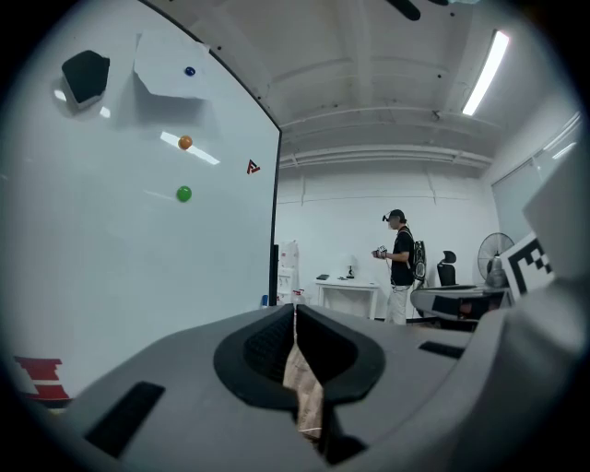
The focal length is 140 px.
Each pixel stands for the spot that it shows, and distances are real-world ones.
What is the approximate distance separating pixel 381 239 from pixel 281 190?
2226mm

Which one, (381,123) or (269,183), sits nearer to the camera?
(269,183)

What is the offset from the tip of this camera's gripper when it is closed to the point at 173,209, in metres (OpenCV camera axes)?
(-0.250, -0.106, 0.113)

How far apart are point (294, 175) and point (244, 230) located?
2856 millimetres

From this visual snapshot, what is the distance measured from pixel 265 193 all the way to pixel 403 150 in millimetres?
2530

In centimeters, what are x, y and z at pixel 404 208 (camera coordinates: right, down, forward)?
(191.3, -47.8, 206.0)

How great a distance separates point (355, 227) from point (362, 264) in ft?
2.145

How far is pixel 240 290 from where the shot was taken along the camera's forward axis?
379 millimetres

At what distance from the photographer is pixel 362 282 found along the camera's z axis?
189.9 centimetres

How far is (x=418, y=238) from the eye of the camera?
6.247 feet

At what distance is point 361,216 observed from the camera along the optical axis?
2325mm

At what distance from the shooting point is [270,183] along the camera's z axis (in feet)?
1.770

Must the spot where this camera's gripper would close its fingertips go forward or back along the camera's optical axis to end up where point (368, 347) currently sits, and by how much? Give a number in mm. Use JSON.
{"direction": "back", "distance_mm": 60}

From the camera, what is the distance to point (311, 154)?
7.192 ft

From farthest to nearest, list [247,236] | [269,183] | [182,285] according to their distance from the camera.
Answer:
1. [269,183]
2. [247,236]
3. [182,285]

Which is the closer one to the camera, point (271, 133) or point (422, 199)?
point (271, 133)

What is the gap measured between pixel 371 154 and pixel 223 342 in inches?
104.87

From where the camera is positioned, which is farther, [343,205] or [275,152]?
[343,205]

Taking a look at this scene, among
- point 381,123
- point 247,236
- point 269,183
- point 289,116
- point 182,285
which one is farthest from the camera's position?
point 289,116

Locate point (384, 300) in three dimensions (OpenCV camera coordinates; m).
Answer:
(1.497, 1.076, 1.974)

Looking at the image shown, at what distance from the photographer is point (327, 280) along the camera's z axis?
78.34 inches

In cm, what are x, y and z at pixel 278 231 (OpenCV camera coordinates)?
(-34.1, -8.5, 285.2)

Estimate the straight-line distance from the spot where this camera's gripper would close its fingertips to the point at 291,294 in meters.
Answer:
2.365

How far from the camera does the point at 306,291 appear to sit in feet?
8.107

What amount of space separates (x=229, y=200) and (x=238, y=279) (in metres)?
0.226

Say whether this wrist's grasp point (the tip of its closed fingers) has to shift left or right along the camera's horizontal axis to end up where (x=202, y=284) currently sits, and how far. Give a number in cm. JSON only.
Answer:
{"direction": "left", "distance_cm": 22.1}

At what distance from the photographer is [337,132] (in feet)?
7.514
